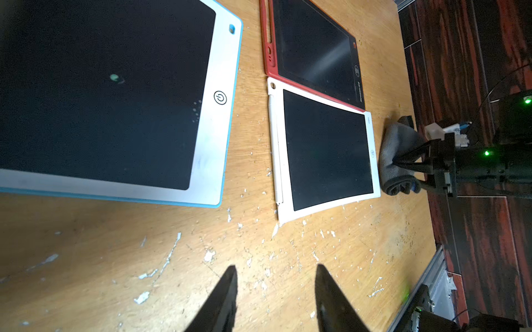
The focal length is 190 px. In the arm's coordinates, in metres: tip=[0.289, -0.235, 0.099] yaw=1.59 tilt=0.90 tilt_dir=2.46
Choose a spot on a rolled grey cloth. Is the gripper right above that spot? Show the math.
Rolled grey cloth: at (394, 137)
Spot straight below the gripper: (208, 244)
Gap right in the image ≈ 0.375 m
Gap up in the image ≈ 0.160 m
Image right, in the arm's axes = (cos(yaw), sin(yaw)) = (cos(1.59), sin(1.59)) = (-0.019, 1.000)
Image up, in the arm's axes = (-sin(yaw), cos(yaw)) = (-1.000, -0.019)
Move = gap right × image right + gap up × image up = 0.375 × (-0.019, 1.000) + 0.160 × (-1.000, -0.019) = (-0.167, 0.372) m
Goal = tip + move = (0.289, -0.235) + (-0.167, 0.372) = (0.122, 0.137) m
Length of the move = √((-0.167)² + 0.372²) = 0.408 m
Lined up (within 0.02 m)? 0.408 ≥ 0.02, so no
